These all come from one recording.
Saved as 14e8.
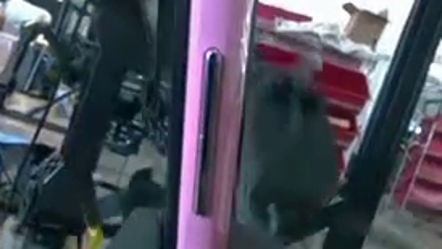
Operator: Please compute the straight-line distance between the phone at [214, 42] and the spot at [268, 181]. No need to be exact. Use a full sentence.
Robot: A straight line from the phone at [214, 42] to the spot at [268, 181] would be 22 cm long.
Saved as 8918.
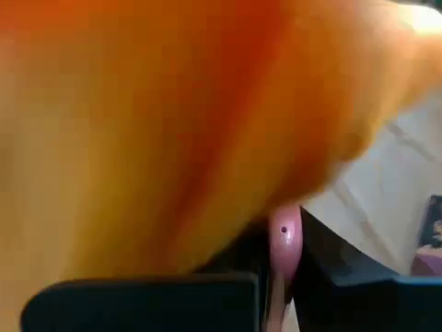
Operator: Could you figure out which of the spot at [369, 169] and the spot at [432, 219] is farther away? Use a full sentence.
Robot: Of the spot at [369, 169] and the spot at [432, 219], the more distant from the viewpoint is the spot at [369, 169].
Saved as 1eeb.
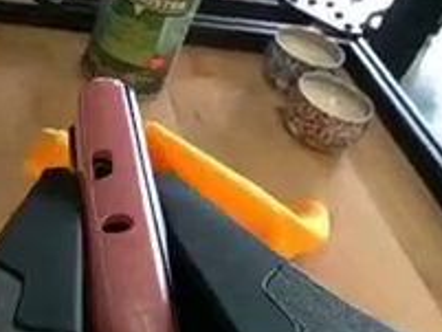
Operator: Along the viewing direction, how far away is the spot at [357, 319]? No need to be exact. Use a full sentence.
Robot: The spot at [357, 319] sits 7 cm from the camera.
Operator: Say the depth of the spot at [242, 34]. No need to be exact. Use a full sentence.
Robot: The spot at [242, 34] sits 64 cm from the camera.
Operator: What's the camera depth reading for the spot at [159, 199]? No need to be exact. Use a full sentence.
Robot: The spot at [159, 199] is at a depth of 10 cm.
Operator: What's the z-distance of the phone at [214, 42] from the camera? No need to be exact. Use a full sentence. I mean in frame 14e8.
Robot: The range from the camera to the phone at [214, 42] is 8 cm.
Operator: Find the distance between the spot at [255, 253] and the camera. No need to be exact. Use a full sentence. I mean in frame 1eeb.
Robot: Measured from the camera, the spot at [255, 253] is 8 cm away.
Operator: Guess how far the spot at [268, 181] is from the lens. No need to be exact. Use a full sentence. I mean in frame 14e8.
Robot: Relative to the camera, the spot at [268, 181] sits at a depth of 29 cm.
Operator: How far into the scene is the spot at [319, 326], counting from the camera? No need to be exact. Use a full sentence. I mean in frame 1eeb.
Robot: The distance from the camera to the spot at [319, 326] is 7 cm.
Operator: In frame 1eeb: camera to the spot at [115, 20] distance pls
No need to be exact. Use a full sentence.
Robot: Relative to the camera, the spot at [115, 20] sits at a depth of 49 cm.
